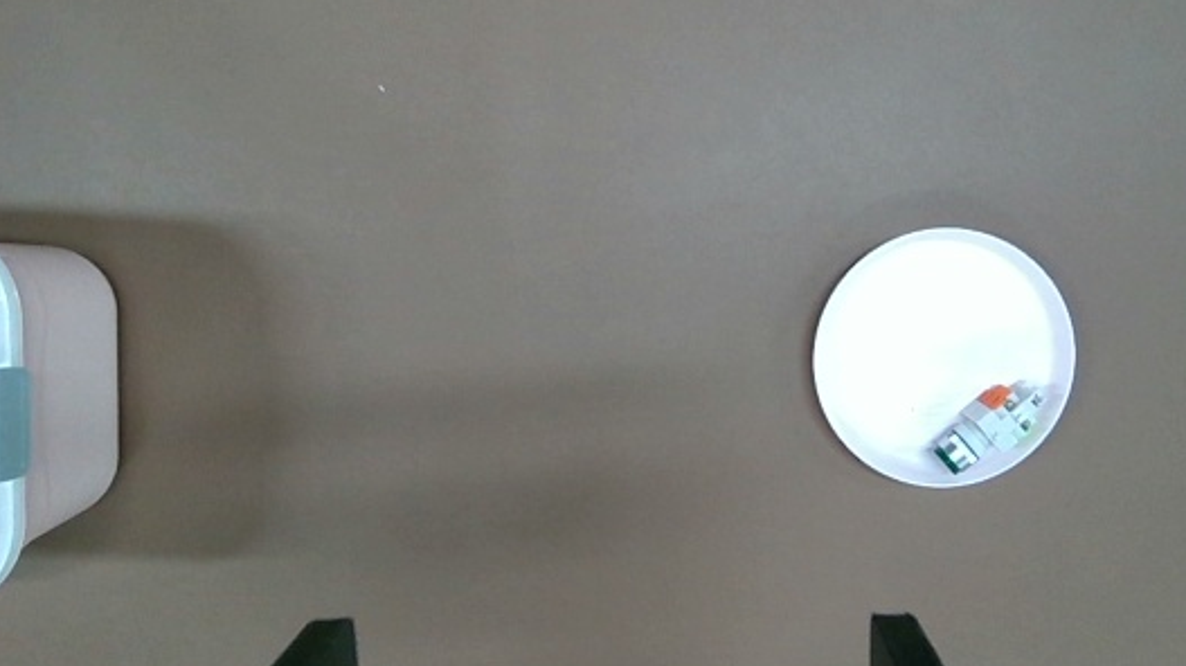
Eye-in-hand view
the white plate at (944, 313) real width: 0.19m.
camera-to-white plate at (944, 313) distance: 0.62m.
